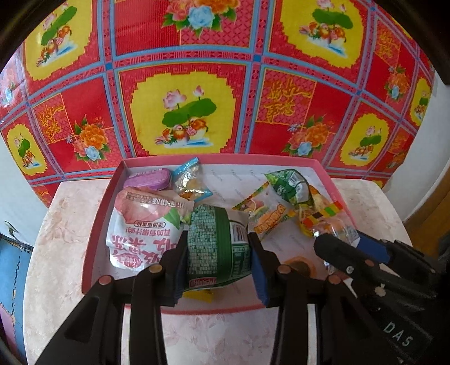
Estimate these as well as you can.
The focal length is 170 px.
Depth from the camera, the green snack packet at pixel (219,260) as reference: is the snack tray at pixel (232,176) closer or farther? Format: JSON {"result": "farther"}
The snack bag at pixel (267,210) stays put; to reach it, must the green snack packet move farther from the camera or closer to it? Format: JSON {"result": "farther"}
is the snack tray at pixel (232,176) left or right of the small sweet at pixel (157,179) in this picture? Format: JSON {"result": "right"}
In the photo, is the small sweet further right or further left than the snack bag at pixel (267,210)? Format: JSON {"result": "left"}
